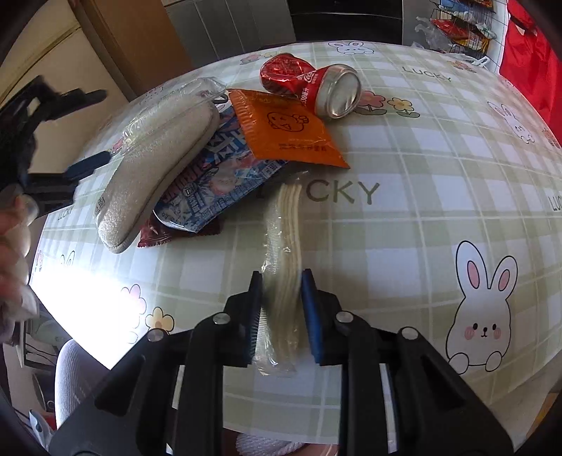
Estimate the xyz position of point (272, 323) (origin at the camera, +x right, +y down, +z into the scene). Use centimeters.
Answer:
(-0.5, 5.4, 11.1)

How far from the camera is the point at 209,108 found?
149mm

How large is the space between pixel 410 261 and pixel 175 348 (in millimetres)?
136

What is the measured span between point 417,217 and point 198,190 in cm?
15.9

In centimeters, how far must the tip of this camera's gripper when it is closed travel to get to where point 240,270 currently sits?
3.2

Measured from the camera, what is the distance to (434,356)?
0.050 m

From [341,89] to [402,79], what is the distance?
0.516 feet

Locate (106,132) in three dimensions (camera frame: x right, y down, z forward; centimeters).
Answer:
(-44.4, -23.5, 37.4)

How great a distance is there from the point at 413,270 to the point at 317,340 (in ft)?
0.286

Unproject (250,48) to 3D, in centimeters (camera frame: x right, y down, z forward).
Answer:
(-25.2, -143.8, 131.6)

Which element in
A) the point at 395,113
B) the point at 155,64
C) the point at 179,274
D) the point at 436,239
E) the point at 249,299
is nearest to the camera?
the point at 249,299

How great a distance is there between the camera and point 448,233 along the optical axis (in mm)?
121

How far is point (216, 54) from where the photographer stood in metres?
0.987

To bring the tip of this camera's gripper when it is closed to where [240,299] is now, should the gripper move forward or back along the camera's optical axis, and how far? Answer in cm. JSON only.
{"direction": "back", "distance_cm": 3.8}

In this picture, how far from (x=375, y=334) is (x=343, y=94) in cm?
18.3

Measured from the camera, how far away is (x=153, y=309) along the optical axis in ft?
0.460

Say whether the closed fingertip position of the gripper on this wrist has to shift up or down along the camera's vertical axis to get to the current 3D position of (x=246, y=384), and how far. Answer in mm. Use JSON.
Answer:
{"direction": "down", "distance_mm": 62}

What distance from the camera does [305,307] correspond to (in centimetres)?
9.2

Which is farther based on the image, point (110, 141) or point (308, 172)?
point (110, 141)

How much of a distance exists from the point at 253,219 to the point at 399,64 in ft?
1.144

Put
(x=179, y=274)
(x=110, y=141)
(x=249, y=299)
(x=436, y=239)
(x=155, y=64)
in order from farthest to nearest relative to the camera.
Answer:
(x=155, y=64)
(x=110, y=141)
(x=179, y=274)
(x=436, y=239)
(x=249, y=299)

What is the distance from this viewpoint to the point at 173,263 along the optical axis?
0.508ft

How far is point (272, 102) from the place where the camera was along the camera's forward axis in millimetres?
171

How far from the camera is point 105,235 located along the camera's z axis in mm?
134

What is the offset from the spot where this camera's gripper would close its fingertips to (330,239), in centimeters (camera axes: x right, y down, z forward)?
(3.1, -2.7, 1.0)

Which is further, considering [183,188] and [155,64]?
[155,64]

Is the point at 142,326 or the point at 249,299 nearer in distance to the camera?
the point at 249,299
